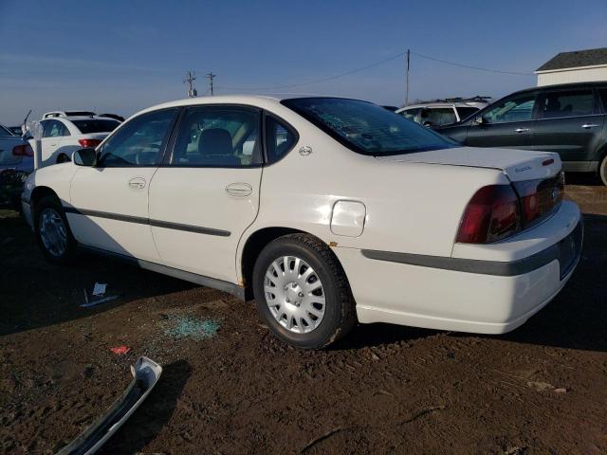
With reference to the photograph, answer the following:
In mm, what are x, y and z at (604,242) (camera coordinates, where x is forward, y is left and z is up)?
(5199, -3008, -147)

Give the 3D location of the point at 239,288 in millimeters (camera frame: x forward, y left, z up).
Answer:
(3486, 429, -410)

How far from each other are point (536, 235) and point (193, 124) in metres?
2.46

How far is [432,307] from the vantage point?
2.66 meters

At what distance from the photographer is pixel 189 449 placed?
2.36m

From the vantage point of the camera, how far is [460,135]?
9250 mm

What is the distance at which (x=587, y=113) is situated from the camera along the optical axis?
318 inches

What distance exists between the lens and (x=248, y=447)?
2.35 m

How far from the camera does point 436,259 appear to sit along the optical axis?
2.57 meters

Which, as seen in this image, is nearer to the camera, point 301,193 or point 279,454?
point 279,454

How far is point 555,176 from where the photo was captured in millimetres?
3133

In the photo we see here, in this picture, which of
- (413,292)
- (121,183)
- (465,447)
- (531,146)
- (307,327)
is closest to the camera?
(465,447)

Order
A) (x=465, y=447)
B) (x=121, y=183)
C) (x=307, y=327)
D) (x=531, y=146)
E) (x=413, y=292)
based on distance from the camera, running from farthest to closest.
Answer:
(x=531, y=146) → (x=121, y=183) → (x=307, y=327) → (x=413, y=292) → (x=465, y=447)

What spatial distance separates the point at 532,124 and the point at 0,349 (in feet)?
26.4

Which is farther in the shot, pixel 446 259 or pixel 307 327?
pixel 307 327

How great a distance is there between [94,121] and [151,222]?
906 centimetres

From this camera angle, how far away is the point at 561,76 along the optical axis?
32125 mm

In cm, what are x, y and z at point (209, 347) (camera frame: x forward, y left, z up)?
(335, 61, -77)

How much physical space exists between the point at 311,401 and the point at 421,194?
120cm

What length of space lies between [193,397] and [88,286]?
7.59ft

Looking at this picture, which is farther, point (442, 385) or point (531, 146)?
point (531, 146)

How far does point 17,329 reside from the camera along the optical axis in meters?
3.75

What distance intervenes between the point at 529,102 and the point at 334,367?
23.8ft
